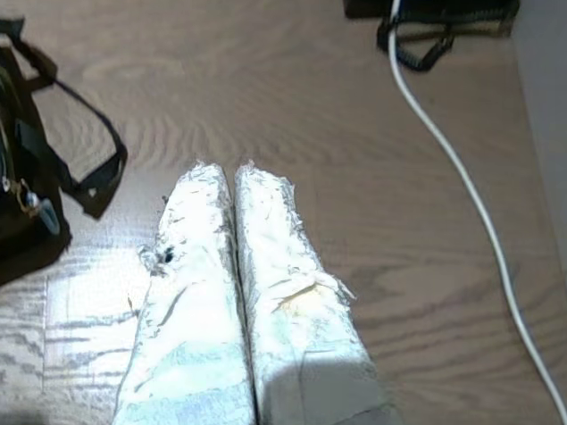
### is the camera less than 100 centimeters away from the surface at [418, 193]
(Y/N)
Y.

### I need the actual distance from the surface at [242, 3] to the surface at [290, 64], not the on-screen one. I need it in cm. No need to be exact.
~11 centimeters.

### distance camera the surface at [245, 30]
I need it in cm. No need to be exact.
~78 centimeters.

### From this vantage point, how far off is the surface at [449, 318] in cm? No need to be exact.
~69 centimeters.

### how far apart the surface at [449, 318] and the surface at [521, 350]
I need it in cm. No need to be exact.
~8 centimeters.

